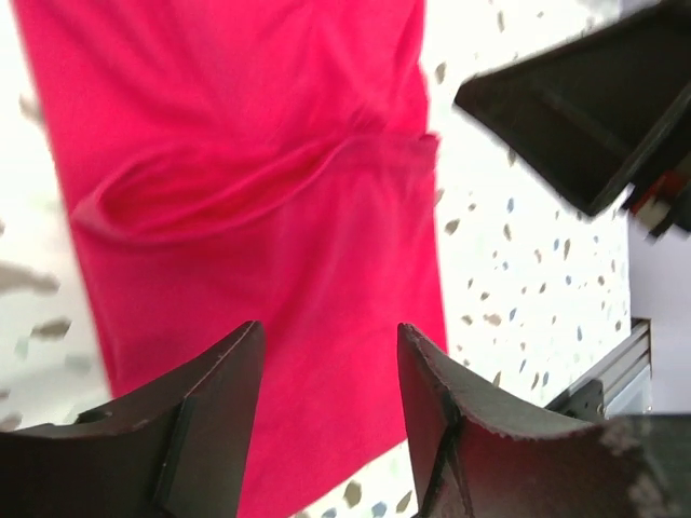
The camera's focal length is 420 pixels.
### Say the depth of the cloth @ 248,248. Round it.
Around 0.21 metres.

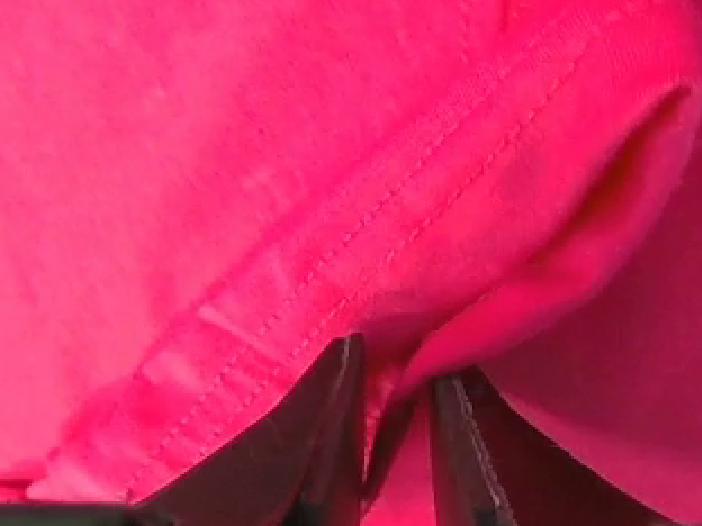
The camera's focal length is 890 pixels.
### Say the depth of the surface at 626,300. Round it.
Around 0.13 metres.

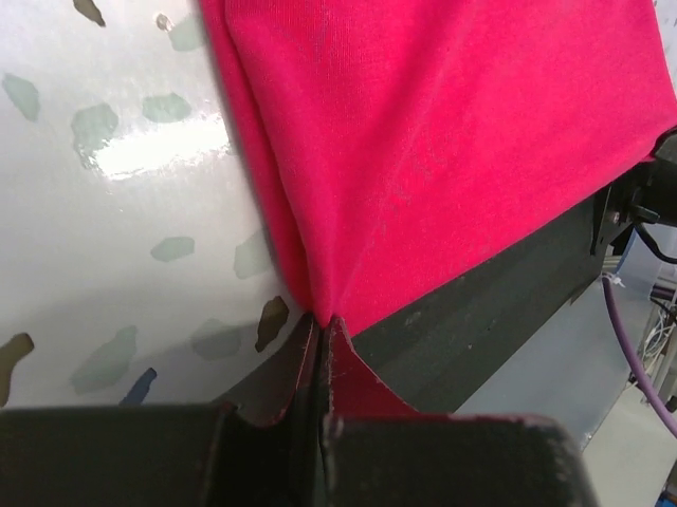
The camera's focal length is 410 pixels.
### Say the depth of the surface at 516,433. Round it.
Around 0.03 metres.

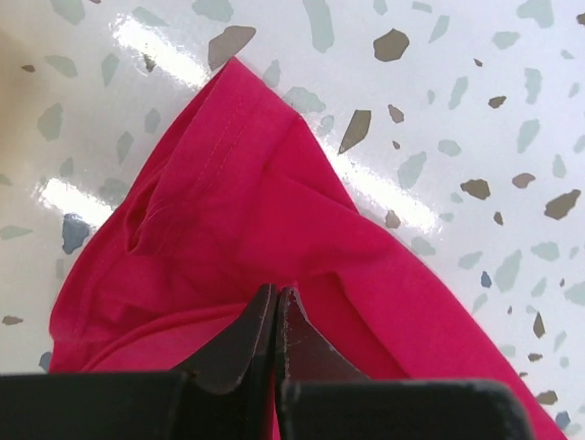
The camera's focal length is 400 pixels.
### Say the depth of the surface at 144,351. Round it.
Around 0.19 metres.

